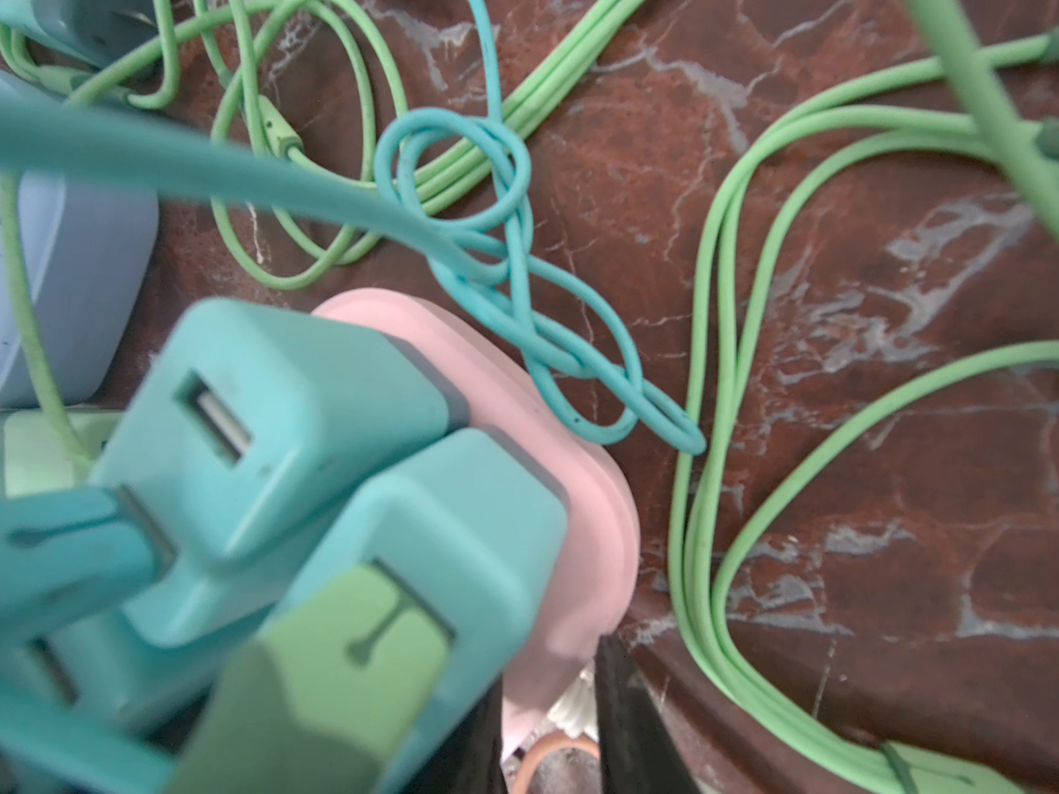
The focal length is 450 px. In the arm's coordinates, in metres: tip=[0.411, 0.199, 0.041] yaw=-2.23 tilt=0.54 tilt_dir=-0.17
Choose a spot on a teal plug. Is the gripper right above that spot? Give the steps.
Teal plug: at (280, 403)
Where the gripper would land: (539, 655)
Offset right in the image: about -0.018 m
Offset up in the image: about 0.049 m
Image right, in the arm's axes = (cos(yaw), sin(yaw)) = (cos(-2.23), sin(-2.23)) = (-0.612, -0.790)
Image up, in the arm's axes = (-sin(yaw), cos(yaw)) = (0.790, -0.612)
Move = offset right * image right + offset up * image up = -0.018 * (-0.612, -0.790) + 0.049 * (0.790, -0.612) = (0.050, -0.016) m
Target = tip + move = (0.411, 0.199) + (0.050, -0.016) = (0.461, 0.183) m
Distance to move = sqrt(0.050^2 + (-0.016)^2) = 0.052 m
Lined up (within 0.02 m)? 0.052 >= 0.02, so no
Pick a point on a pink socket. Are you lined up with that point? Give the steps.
Pink socket: at (593, 577)
Where the gripper would land: (539, 655)
Offset right in the image: about 0.011 m
Offset up in the image: about 0.015 m
Image right, in the arm's axes = (cos(yaw), sin(yaw)) = (cos(-2.23), sin(-2.23)) = (-0.612, -0.790)
Image up, in the arm's axes = (-sin(yaw), cos(yaw)) = (0.790, -0.612)
Move = offset right * image right + offset up * image up = 0.011 * (-0.612, -0.790) + 0.015 * (0.790, -0.612) = (0.005, -0.018) m
Target = tip + move = (0.411, 0.199) + (0.005, -0.018) = (0.416, 0.181) m
Distance to move = sqrt(0.005^2 + (-0.018)^2) = 0.019 m
Lined up (within 0.02 m)? 0.019 < 0.02, so yes
